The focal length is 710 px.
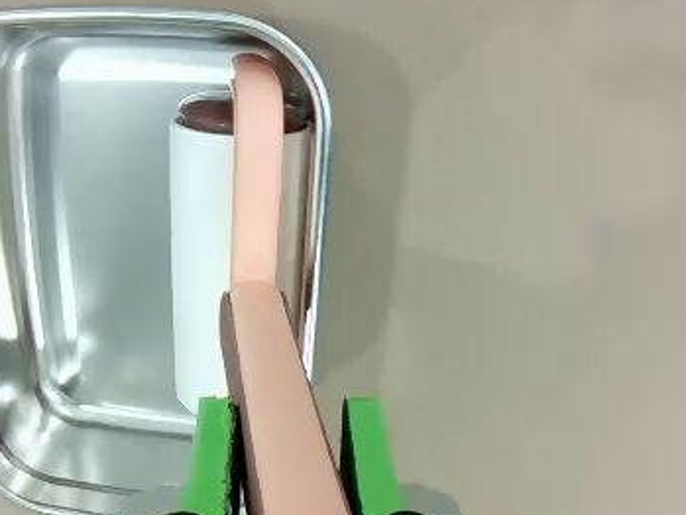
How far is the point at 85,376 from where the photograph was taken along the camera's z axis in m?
0.287

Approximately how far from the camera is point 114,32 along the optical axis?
21.9 cm

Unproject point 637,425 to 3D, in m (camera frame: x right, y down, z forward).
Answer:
(0.131, 0.073, 0.293)

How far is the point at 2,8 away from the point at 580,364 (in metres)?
0.263

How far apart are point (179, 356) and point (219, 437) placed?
3.97 inches

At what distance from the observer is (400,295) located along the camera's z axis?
10.63 inches

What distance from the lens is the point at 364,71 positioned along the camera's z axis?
23.7 cm

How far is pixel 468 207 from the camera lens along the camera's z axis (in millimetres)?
255

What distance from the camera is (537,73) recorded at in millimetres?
235

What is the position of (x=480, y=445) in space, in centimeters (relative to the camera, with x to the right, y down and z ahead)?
(6.0, 8.1, 29.8)

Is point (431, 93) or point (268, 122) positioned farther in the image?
point (431, 93)

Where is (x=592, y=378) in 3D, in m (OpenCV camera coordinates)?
(0.104, 0.050, 0.283)

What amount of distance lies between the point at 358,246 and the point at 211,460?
0.468ft

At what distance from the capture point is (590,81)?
0.235m

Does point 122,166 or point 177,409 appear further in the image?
point 177,409

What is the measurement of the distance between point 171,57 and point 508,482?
8.96 inches

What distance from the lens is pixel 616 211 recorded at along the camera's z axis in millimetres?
254

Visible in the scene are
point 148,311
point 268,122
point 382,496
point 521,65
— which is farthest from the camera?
point 148,311

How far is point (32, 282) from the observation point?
263 millimetres

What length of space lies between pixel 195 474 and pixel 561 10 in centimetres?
18.9

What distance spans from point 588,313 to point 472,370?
52 millimetres

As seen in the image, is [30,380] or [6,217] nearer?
[6,217]

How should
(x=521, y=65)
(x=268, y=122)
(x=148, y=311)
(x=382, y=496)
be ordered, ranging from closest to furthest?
(x=382, y=496) < (x=268, y=122) < (x=521, y=65) < (x=148, y=311)
